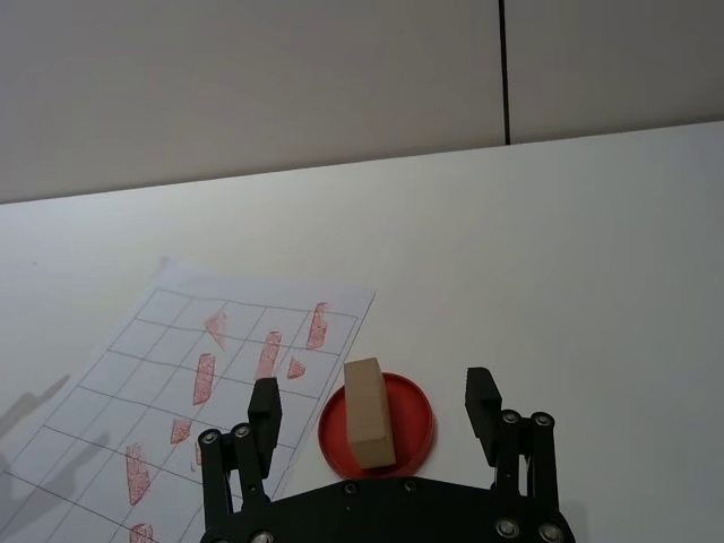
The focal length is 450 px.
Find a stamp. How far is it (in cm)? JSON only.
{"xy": [367, 412], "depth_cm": 21.2}
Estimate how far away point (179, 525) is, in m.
0.24
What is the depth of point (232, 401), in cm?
28.6
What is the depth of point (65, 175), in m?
0.57
